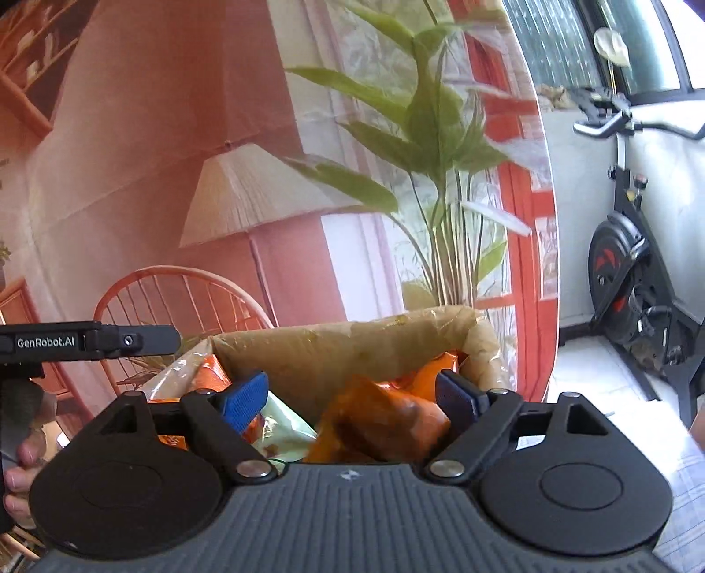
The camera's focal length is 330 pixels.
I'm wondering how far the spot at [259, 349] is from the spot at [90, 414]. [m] I'd say 0.604 m.
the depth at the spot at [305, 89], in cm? Depth: 38.7 cm.
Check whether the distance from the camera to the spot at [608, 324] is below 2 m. Yes.
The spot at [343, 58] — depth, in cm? The depth is 37.3 cm.
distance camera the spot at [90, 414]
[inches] Its depth is about 21.7 in.
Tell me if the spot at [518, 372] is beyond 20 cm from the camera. Yes.
